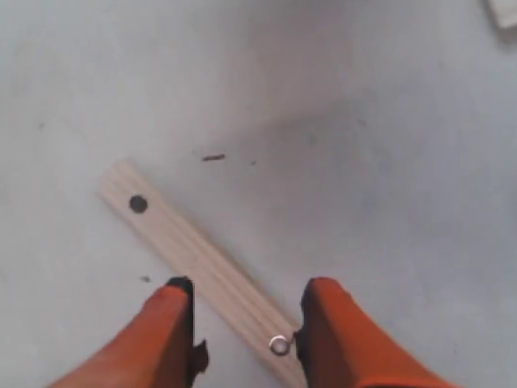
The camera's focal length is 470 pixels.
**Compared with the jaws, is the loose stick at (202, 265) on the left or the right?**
My answer: left.

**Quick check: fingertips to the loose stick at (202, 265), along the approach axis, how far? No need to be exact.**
The loose stick at (202, 265): 61 mm.

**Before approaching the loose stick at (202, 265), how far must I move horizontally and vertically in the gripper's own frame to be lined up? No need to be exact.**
Shift 19 mm to the left and 22 mm down.

